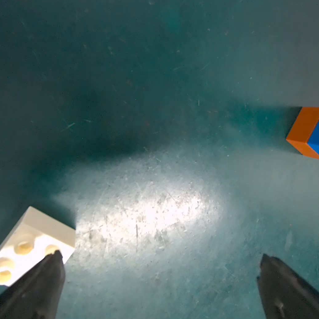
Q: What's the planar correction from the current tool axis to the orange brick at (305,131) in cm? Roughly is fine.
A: 11 cm to the right, then 3 cm up
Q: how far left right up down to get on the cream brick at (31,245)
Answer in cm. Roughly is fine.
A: 7 cm to the left, then 0 cm up
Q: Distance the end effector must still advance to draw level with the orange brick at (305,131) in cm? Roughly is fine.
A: 9 cm
